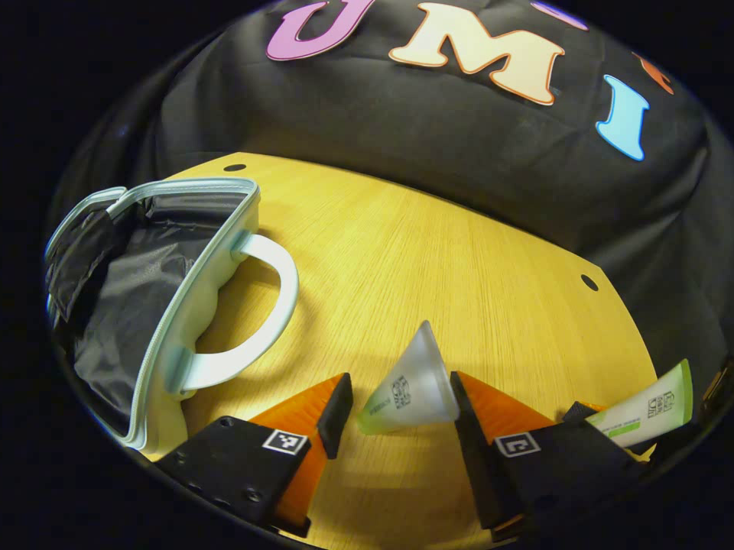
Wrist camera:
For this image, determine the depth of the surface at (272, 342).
147 mm
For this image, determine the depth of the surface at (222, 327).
190 mm
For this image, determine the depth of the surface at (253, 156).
575 mm
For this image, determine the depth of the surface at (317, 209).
375 mm
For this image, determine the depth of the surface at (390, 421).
100 mm
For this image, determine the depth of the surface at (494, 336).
234 mm
